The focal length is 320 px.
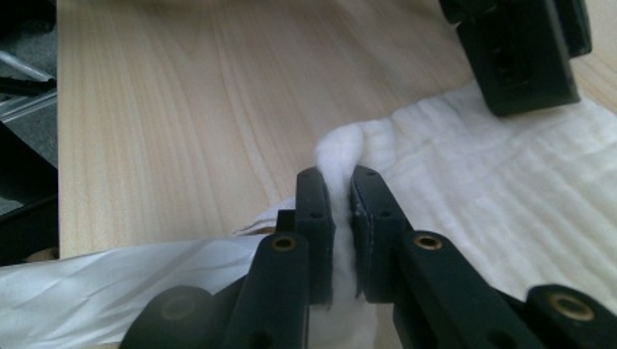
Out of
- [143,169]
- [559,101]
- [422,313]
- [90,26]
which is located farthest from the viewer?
[90,26]

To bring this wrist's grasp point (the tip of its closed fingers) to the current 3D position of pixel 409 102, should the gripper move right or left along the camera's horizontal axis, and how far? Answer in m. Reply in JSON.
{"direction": "right", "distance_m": 0.033}

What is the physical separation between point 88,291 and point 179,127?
7.3 cm

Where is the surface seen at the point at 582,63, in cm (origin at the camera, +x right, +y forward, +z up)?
(11.3, 12.8, 4.6)

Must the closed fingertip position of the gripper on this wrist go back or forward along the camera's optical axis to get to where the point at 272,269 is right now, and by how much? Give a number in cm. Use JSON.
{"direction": "back", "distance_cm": 5.1}

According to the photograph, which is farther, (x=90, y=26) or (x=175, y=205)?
(x=90, y=26)

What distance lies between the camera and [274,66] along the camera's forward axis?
0.148 metres

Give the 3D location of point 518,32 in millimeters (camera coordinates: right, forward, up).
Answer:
(69, 102, 47)

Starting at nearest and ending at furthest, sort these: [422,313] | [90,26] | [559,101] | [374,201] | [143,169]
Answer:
[422,313] < [374,201] < [559,101] < [143,169] < [90,26]

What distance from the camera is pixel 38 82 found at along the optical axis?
1112mm

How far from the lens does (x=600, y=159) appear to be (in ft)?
0.361

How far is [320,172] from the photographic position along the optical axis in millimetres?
101

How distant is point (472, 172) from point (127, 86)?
15.9 centimetres

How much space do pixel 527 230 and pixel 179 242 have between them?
0.119m

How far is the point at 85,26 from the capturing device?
178mm

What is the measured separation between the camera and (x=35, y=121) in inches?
42.11

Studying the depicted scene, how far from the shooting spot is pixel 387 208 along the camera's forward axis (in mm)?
78

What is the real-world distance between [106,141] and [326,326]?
0.123 metres

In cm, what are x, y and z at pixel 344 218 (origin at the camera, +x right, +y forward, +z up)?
(1.1, 9.2, -1.3)

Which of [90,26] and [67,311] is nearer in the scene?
[67,311]

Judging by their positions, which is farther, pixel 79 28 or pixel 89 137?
pixel 79 28

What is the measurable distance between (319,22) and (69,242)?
5.75 inches

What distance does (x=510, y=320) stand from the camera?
1.88 inches

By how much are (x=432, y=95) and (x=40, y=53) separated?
161.1cm

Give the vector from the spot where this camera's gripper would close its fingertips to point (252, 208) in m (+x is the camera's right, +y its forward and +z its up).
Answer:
(-0.029, 0.005, -0.004)

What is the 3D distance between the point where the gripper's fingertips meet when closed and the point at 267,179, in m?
0.027

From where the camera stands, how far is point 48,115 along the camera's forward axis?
107.8 centimetres
